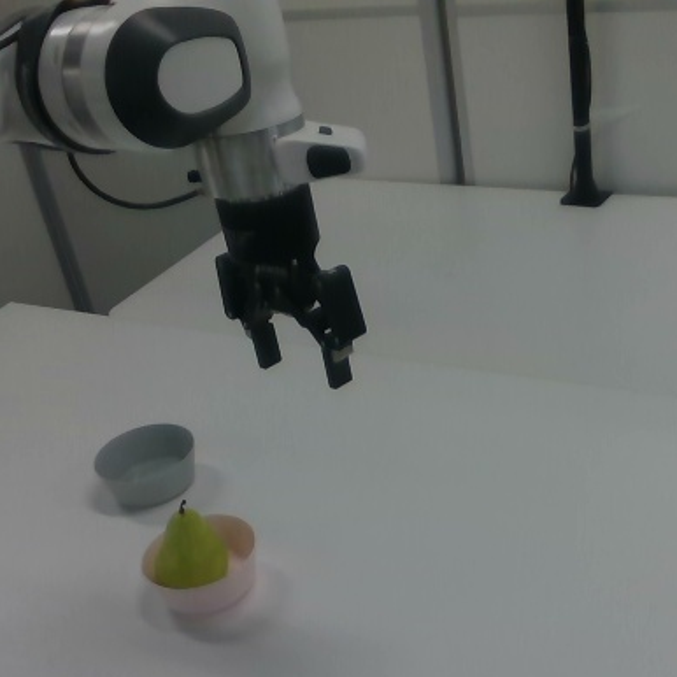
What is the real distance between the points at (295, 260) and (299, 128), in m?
0.100
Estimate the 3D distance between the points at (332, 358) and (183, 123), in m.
0.233
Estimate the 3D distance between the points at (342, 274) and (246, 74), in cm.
16.5
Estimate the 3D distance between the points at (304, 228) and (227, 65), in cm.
14.9
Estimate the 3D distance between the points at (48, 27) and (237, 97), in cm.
13.5
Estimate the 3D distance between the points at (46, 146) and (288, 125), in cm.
17.5
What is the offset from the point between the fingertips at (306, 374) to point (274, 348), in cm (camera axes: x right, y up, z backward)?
-3.1, 2.4, -2.5
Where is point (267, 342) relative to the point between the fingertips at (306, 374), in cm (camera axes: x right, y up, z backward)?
-3.6, 2.8, -1.8
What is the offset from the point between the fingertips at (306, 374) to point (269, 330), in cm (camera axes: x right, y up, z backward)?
-3.4, 3.9, -1.6
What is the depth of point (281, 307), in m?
0.877
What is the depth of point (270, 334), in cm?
93.6
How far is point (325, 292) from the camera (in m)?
0.825
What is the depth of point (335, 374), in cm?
87.5
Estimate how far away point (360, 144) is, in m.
0.806
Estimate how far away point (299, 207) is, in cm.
82.7
